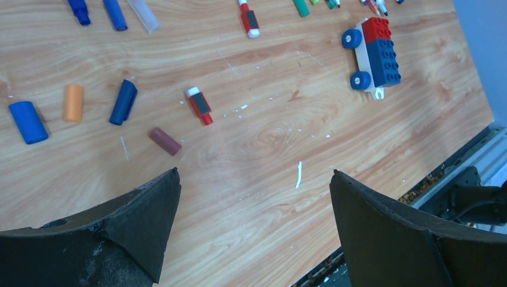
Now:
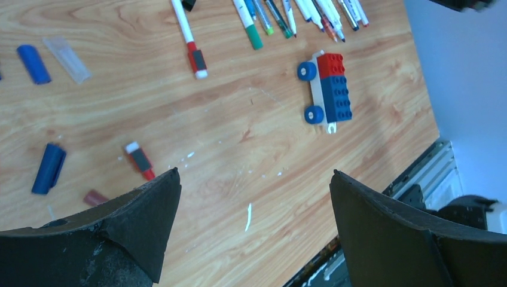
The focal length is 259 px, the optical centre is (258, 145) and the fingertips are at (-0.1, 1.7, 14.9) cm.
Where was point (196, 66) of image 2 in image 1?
[249, 24]
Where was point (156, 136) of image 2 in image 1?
[213, 85]
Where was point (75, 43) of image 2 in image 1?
[147, 0]
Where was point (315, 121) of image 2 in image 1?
[362, 86]
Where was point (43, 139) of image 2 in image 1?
[119, 77]
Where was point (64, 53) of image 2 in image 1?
[139, 5]
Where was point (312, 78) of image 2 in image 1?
[358, 45]
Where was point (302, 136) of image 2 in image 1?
[348, 102]
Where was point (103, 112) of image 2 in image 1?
[168, 59]
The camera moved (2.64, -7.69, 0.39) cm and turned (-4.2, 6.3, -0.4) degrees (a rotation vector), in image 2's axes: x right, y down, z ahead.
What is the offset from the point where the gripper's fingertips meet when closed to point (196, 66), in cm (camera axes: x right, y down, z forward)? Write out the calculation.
Match in image 1: (249, 24)
Lens distortion: small
Without the rotation = (249, 24) rotated by (4.2, -6.3, 0.4) degrees = (220, -2)
Parallax in y = -2 - 66 = -68 px
Pixels from centre = -2 - 145 = -147 px
Depth = (focal length * move down - pixels from centre * move ahead) / parallax = (259 * (-7.69) - (-147) * 0.39) / (-68) = (-1991.71 - (-57.33)) / (-68) = -1934.38 / (-68) = 28.4 cm
Right of the camera = (x - centre x) * depth / focal length = (196 - 258) * 28.4 / 259 = -6.8 cm
Down from the camera = (y - centre y) * depth / focal length = (66 - 145) * 28.4 / 259 = -8.7 cm
Offset = (right, down, depth) - fingertips = (-6.8, -8.7, 28.4) - (-0.1, 1.7, 14.9) = (-6.7, -10.4, 13.5) cm
Between the fingers? no
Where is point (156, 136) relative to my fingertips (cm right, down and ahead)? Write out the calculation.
Match in image 1: (213, 85)
Lens distortion: small
Without the rotation = (213, 85) rotated by (4.2, -6.3, 0.4) degrees = (182, 62)
Parallax in y = 62 - 136 = -74 px
Pixels from centre = 62 - 145 = -83 px
Depth = (focal length * move down - pixels from centre * move ahead) / parallax = (259 * (-7.69) - (-83) * 0.39) / (-74) = (-1991.71 - (-32.37)) / (-74) = -1959.34 / (-74) = 26.5 cm
Right of the camera = (x - centre x) * depth / focal length = (156 - 258) * 26.5 / 259 = -10.4 cm
Down from the camera = (y - centre y) * depth / focal length = (136 - 145) * 26.5 / 259 = -0.9 cm
Offset = (right, down, depth) - fingertips = (-10.4, -0.9, 26.5) - (-0.1, 1.7, 14.9) = (-10.3, -2.6, 11.6) cm
Between the fingers? no
